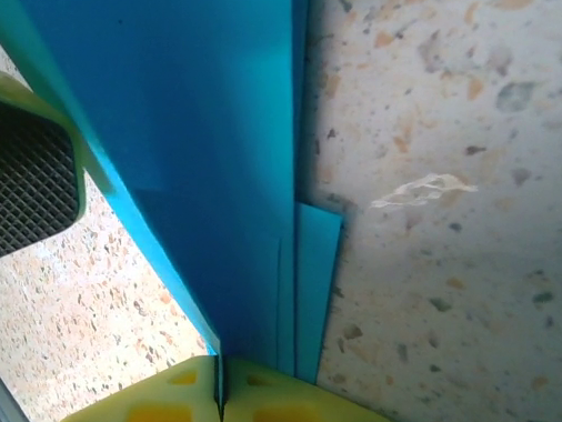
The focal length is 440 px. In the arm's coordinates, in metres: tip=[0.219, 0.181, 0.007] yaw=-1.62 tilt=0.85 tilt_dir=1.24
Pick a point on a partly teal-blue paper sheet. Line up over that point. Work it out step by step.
Partly teal-blue paper sheet: at (167, 48)
Going straight down, the gripper lands at: (237, 372)
Gap right in the image ≈ -0.001 m
Gap up in the image ≈ 0.067 m
Image right, in the arm's axes = (cos(yaw), sin(yaw)) = (cos(-1.62), sin(-1.62)) = (-0.049, -0.999)
Image up, in the arm's axes = (-sin(yaw), cos(yaw)) = (0.999, -0.049)
Move = gap right × image right + gap up × image up = -0.001 × (-0.049, -0.999) + 0.067 × (0.999, -0.049) = (0.067, -0.002) m
Target = tip + move = (0.219, 0.181) + (0.067, -0.002) = (0.286, 0.179) m
Length of the move = √(0.067² + (-0.002)²) = 0.067 m
Lined up already (within 0.02 m)? 0.067 ≥ 0.02, so no
